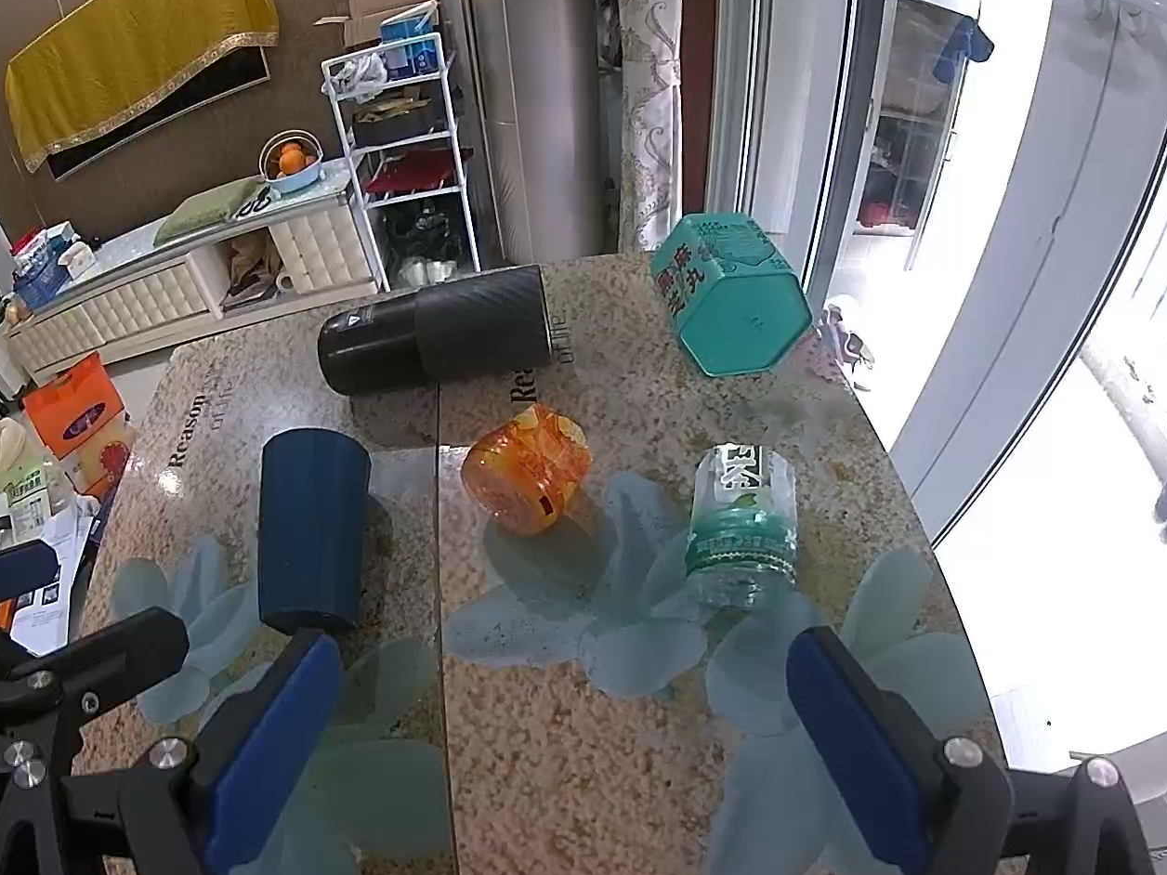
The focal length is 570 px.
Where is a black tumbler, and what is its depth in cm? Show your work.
Position in the image: (486, 323)
Edge pixels: (425, 287), (441, 382)
Size in pixels = sqrt((441 - 425)^2 + (382 - 287)^2) = 96 px
True size: about 7.2 cm
Depth = focal length * true size / size in pixels = 570 * 7.2 / 96 = 42.8 cm
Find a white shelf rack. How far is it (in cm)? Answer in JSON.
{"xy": [357, 155], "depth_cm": 136.7}
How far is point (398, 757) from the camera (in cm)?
28.3
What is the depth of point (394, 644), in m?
0.324
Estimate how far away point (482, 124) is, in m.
1.431
